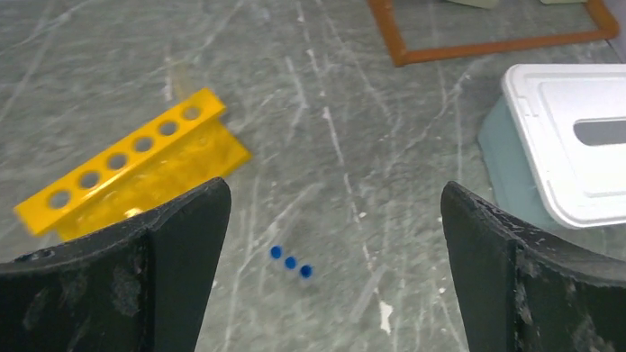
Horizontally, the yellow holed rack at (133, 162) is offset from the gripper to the left.
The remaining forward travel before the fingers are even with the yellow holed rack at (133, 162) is 165 millimetres.
